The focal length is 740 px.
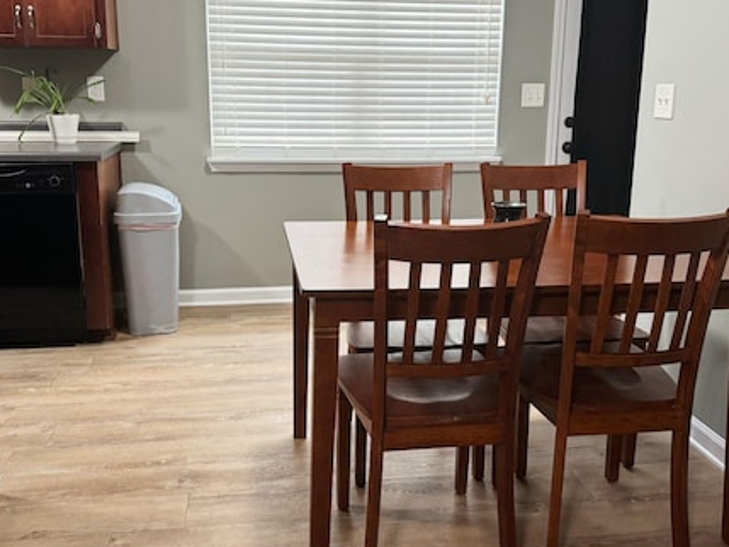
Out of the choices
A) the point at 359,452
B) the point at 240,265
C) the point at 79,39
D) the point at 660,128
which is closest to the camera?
the point at 359,452

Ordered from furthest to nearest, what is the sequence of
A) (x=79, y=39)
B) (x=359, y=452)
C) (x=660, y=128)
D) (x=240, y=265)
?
(x=240, y=265) > (x=79, y=39) > (x=660, y=128) > (x=359, y=452)

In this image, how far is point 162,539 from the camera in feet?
6.96

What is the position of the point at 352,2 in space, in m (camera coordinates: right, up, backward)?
(-0.07, 1.49, -4.00)

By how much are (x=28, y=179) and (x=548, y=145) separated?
2.81m

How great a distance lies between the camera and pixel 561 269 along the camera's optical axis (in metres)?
1.99

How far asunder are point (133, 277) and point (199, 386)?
82cm

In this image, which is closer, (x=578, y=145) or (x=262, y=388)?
(x=262, y=388)

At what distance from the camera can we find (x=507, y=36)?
13.7 ft

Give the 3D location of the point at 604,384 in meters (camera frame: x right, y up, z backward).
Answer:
(0.65, -0.30, -2.02)

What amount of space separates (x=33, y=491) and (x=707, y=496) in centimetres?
212

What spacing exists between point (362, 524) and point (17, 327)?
7.13 feet

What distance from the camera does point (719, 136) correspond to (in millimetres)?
2473

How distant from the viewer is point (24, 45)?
3.54 meters

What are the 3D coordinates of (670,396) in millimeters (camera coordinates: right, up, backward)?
(805, -323, -1954)

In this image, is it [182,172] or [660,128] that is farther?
[182,172]

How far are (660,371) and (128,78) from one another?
306 centimetres

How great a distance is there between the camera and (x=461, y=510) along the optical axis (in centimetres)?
227

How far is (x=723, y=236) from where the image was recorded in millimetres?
1738

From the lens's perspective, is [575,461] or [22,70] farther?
[22,70]

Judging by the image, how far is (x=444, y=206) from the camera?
2.71m

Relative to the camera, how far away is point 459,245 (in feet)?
5.30

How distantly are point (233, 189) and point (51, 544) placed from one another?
2.40 meters
